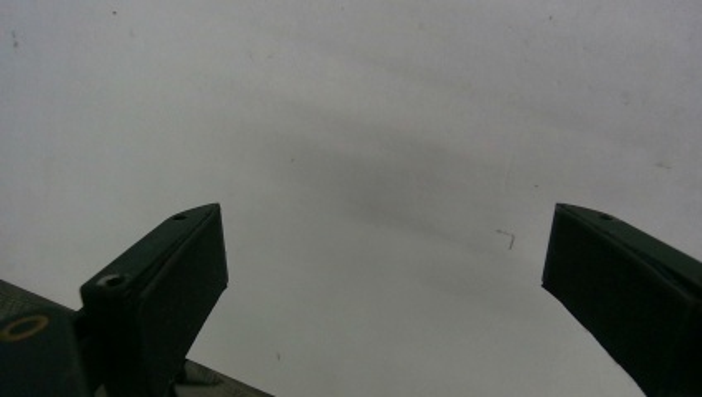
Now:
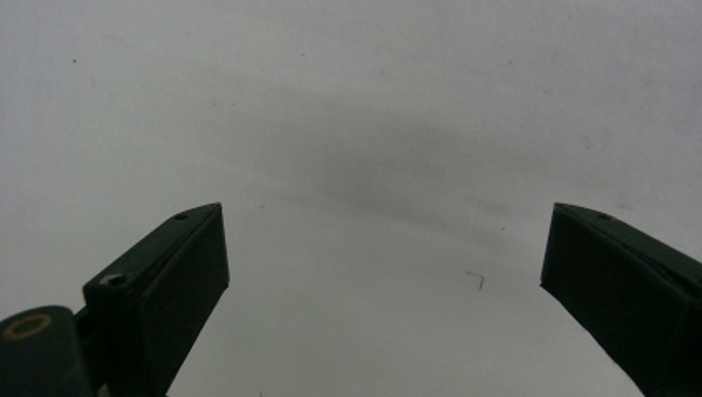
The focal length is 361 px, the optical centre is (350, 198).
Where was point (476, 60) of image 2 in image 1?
[515, 15]
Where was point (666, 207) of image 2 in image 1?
out of view
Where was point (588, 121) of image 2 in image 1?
[627, 78]
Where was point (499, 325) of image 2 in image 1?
[528, 286]
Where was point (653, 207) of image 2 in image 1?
[692, 166]
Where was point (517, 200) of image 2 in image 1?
[551, 158]
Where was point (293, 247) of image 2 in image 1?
[321, 202]
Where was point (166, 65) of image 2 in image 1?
[205, 17]
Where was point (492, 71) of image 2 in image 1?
[532, 27]
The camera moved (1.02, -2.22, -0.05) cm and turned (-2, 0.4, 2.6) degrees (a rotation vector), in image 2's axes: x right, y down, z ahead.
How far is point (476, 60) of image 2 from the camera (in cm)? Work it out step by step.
Same point in image 1: (515, 15)
Lens distortion: small
Without the rotation = (515, 15) rotated by (2, -0.4, -2.6) degrees = (506, -8)
Shift in y = -8 − 60 = -68 px
Pixels from centre = -8 − 198 = -206 px
Depth = (focal length × move down − pixels from centre × move ahead) ÷ shift = (361 × (-2.22) − (-206) × (-0.05)) ÷ (-68) = (-801.42 − 10.3) ÷ (-68) = -811.72 ÷ (-68) = 11.9 cm
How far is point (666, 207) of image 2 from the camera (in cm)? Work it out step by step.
Same point in image 1: out of view, so can't triangulate
Depth ≈ 11.5 cm
